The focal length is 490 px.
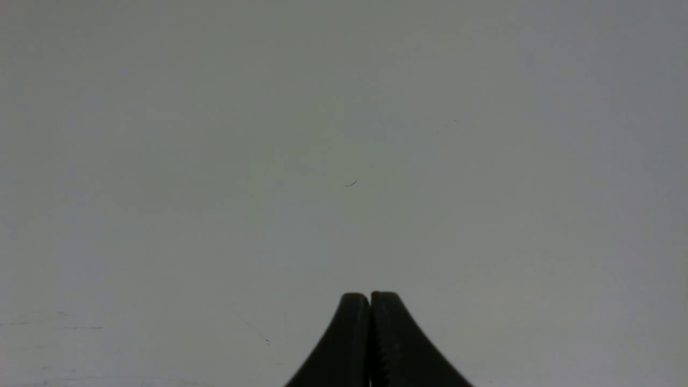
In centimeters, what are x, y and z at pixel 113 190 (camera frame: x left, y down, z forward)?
(45.4, -2.2, 92.5)

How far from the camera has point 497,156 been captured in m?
0.77

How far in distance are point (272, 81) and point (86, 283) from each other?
0.55 metres

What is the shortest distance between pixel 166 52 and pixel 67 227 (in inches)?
15.67

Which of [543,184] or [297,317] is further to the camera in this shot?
[297,317]

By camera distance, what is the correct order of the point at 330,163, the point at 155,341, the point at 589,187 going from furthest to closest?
the point at 155,341, the point at 330,163, the point at 589,187

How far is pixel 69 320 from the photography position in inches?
38.74

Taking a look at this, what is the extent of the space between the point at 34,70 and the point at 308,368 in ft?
3.52

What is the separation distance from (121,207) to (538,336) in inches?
30.55

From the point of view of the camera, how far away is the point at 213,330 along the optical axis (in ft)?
3.00

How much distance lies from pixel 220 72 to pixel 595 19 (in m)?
0.60

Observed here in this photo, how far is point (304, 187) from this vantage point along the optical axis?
84.5cm

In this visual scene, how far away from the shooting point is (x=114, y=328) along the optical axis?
3.155 ft

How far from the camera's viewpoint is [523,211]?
769 mm

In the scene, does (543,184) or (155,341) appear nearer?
(543,184)

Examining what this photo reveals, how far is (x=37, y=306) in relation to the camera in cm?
99.8

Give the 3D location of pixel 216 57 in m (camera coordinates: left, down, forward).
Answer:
(0.239, -0.252, 0.849)

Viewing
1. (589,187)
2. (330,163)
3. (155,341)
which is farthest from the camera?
(155,341)

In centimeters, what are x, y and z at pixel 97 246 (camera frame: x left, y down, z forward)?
(49.8, 8.7, 95.0)

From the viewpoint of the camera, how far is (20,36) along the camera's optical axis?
0.92 m

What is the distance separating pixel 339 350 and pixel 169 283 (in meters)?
0.92

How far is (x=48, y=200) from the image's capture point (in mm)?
958
